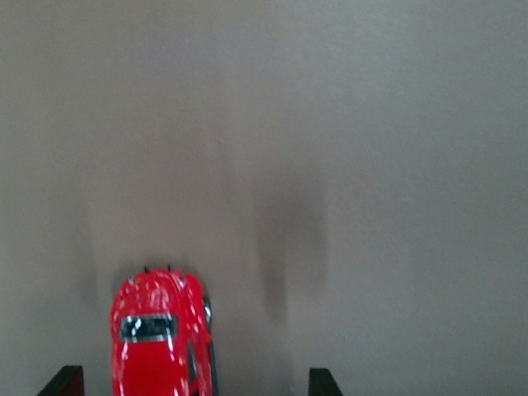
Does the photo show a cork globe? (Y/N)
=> N
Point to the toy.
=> x=161, y=385
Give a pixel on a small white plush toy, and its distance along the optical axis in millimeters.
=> This photo doesn't show any small white plush toy.
